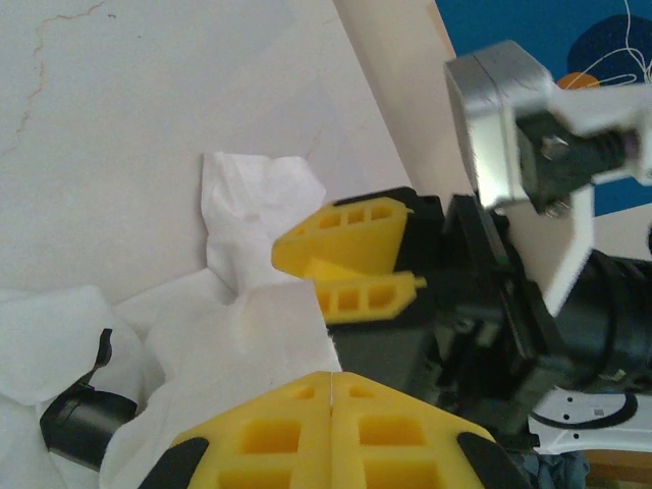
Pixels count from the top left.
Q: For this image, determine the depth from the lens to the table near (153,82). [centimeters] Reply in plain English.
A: The depth is 35.3cm.
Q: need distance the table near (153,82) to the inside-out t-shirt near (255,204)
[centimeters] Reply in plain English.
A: The distance is about 14.0cm.
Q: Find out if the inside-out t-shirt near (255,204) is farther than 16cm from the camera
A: yes
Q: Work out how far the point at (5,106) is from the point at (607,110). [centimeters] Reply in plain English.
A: Estimated: 33.3cm.
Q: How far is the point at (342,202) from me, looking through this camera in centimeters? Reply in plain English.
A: Looks like 19.4cm.
